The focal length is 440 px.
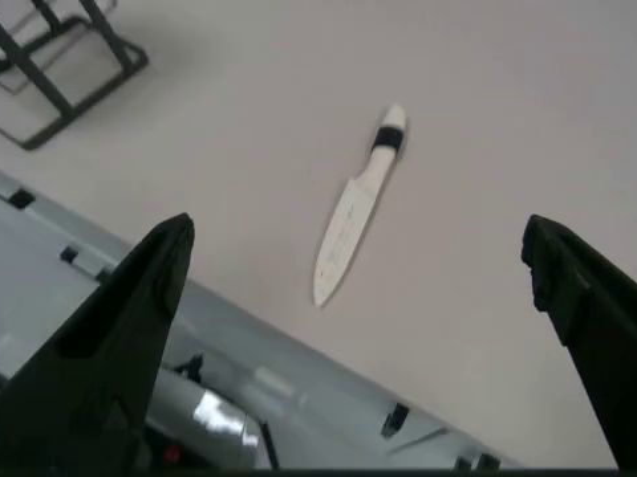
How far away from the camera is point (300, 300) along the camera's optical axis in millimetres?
323

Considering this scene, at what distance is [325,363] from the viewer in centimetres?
31.2

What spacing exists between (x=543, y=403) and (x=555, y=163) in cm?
19.4

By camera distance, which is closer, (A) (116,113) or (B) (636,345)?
(B) (636,345)

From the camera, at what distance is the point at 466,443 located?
285mm

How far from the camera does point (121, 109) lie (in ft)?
1.361

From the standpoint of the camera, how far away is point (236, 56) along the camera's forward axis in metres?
0.432

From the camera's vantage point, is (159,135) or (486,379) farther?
(159,135)

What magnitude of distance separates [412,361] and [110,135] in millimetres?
330

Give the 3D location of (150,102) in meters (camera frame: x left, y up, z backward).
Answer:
(0.160, 0.130, -0.415)

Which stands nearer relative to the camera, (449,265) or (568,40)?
(449,265)

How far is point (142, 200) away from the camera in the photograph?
36.9 centimetres

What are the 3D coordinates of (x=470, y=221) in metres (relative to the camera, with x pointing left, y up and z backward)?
(-0.120, 0.013, -0.337)

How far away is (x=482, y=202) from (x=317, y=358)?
0.179 m

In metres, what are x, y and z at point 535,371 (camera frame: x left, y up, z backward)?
(-0.148, -0.091, -0.289)

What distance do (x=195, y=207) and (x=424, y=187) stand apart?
0.190 meters

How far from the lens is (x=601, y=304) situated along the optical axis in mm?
84

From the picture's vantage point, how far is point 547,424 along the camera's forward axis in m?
0.276

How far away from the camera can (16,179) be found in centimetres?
39.1

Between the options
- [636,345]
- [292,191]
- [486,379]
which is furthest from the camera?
[292,191]

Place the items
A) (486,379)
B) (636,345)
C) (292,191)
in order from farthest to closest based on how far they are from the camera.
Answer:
(292,191) → (486,379) → (636,345)

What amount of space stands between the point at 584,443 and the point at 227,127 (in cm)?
36.6

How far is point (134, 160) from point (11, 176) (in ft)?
0.372
